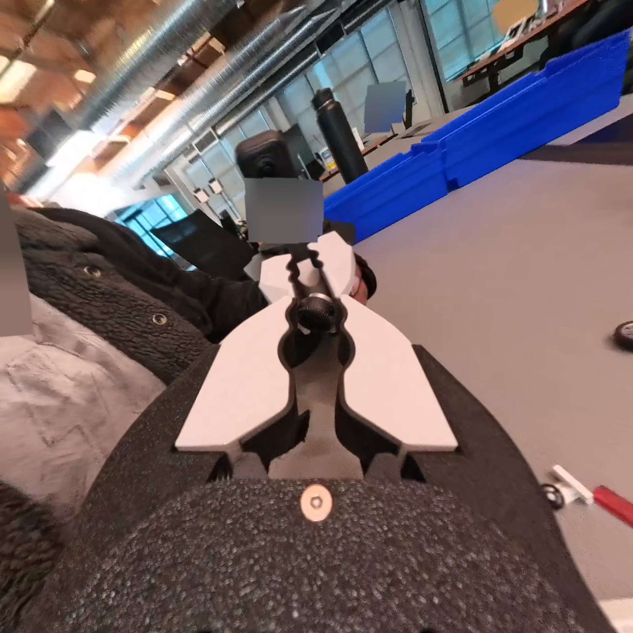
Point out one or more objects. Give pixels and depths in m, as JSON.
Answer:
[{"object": "black tyre", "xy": [315, 313], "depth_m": 0.136}]

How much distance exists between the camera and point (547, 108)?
46.5cm

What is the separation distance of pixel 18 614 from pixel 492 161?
767 millimetres

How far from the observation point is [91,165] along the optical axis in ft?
14.593

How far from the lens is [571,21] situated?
2312 millimetres

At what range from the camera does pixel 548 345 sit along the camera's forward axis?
19.9 centimetres

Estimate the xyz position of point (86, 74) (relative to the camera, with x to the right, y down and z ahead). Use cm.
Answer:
(-270.5, -284.9, 312.8)

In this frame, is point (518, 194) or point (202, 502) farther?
point (518, 194)

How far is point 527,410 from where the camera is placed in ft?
0.567

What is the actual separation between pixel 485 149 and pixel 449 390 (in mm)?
617

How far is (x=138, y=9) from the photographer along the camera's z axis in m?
2.987

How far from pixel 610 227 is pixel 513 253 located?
0.077 m

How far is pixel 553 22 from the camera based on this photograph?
81.66 inches

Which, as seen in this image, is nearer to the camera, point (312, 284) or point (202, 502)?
point (202, 502)

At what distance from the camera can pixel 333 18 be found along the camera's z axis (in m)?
4.700

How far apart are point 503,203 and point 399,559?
1.639 feet

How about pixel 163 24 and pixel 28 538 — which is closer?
pixel 28 538

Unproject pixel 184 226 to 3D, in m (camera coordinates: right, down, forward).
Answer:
(-0.566, -0.384, 1.139)
